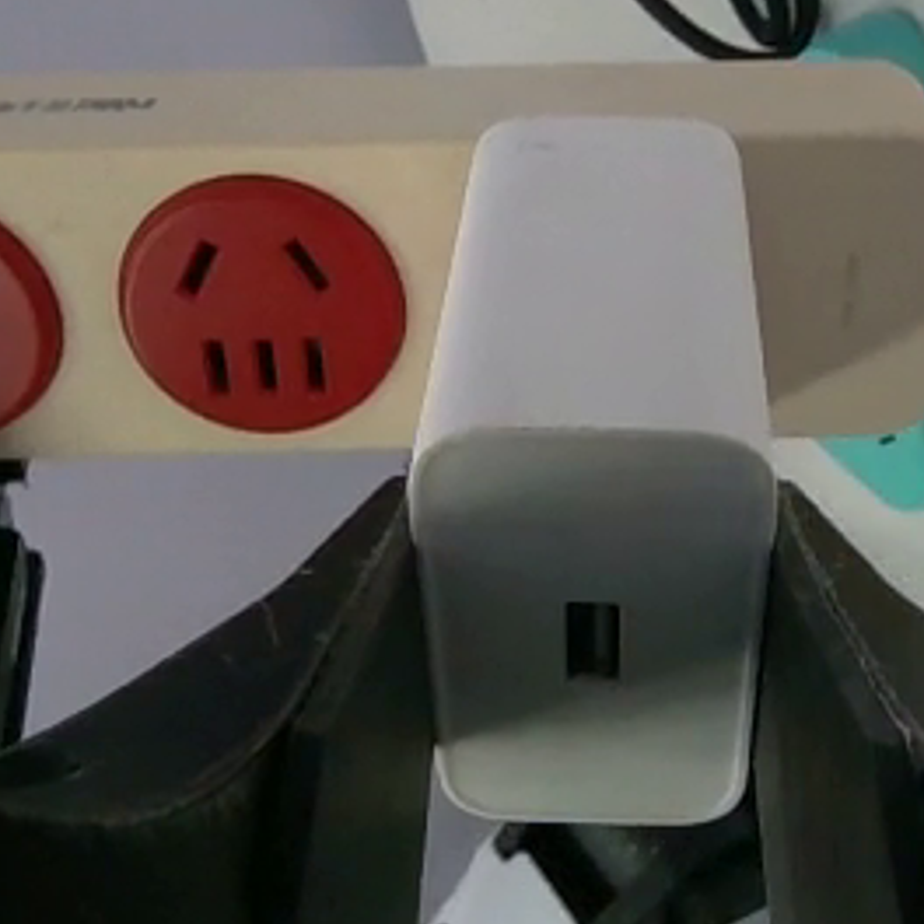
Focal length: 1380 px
Input: In 'the strip is ___ the camera than the white plug', which phrase, closer to or farther from, would make the sentence wrong?
Output: closer to
Input: If the white plug were spun around to face directly toward the strip, which side of the picture would it be facing, right or left?
Output: left
Input: If the camera were focused on the strip, would switching to the white plug mean focusing nearer?
Output: yes
Input: Suppose the white plug gets towed away from the strip. Which side of the white plug is at the back, left or right?
Output: left
